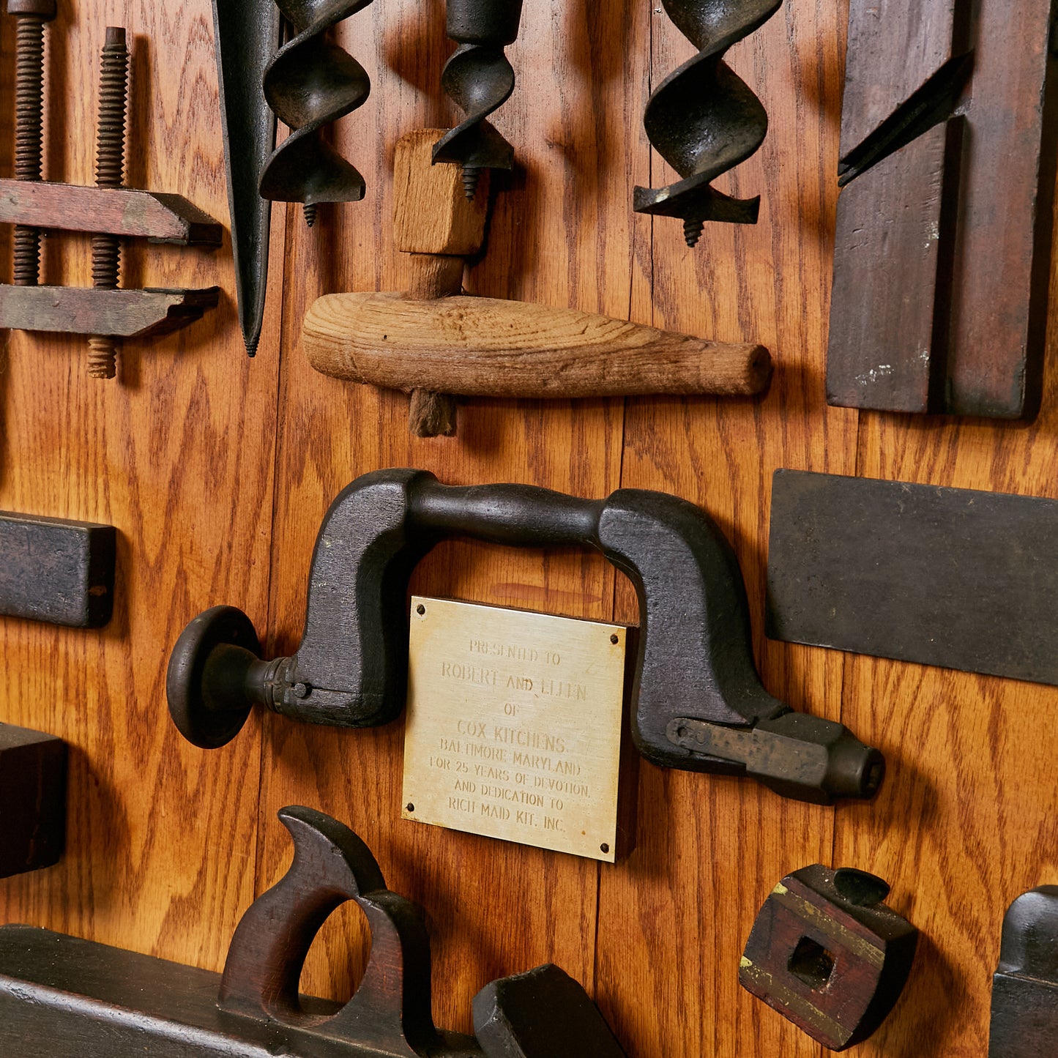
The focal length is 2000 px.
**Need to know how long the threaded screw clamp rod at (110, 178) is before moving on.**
Probably 17.5 centimetres.

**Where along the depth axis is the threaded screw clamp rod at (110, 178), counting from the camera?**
Depth: 99.9 centimetres.

